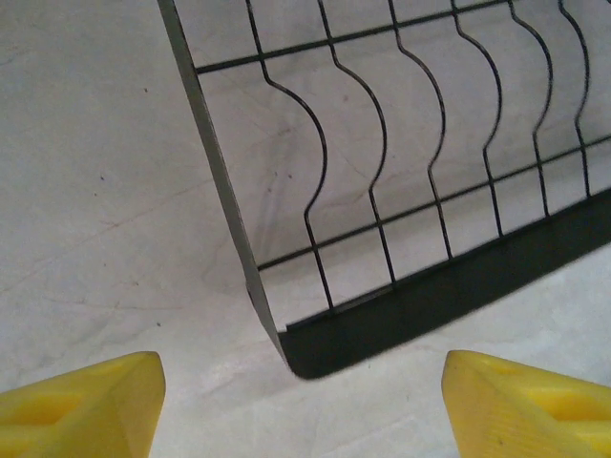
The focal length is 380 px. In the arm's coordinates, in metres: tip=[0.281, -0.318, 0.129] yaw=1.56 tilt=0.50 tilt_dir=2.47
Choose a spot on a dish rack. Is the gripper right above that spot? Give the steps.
Dish rack: pixel (529, 186)
Where the gripper would land: (235, 286)
Error right in the image ~ 0.191 m
Error up in the image ~ 0.053 m
Image right, in the arm's axes = (cos(yaw), sin(yaw)) = (cos(1.56), sin(1.56)) = (0.011, 1.000)
Image up, in the arm's axes = (-sin(yaw), cos(yaw)) = (-1.000, 0.011)
Move = error right * image right + error up * image up = 0.191 * (0.011, 1.000) + 0.053 * (-1.000, 0.011) = (-0.051, 0.192) m
Goal = tip + move = (0.281, -0.318) + (-0.051, 0.192) = (0.230, -0.126) m
Length of the move = sqrt((-0.051)**2 + 0.192**2) = 0.199 m
Lined up (within 0.02 m)? 0.199 >= 0.02, so no
